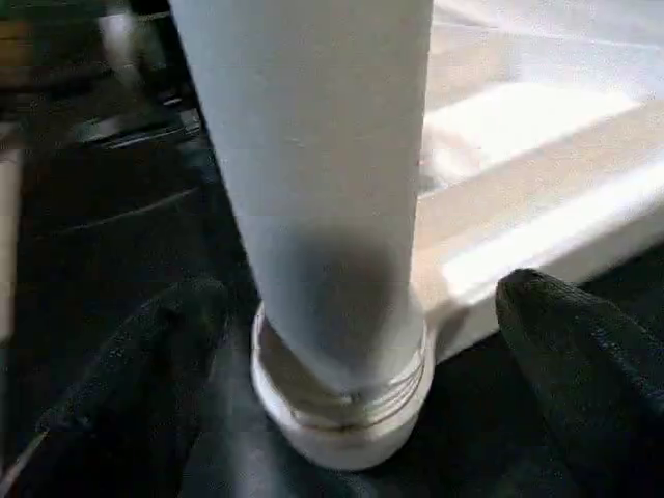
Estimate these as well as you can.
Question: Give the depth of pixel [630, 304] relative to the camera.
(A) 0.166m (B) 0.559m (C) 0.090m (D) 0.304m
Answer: (A)

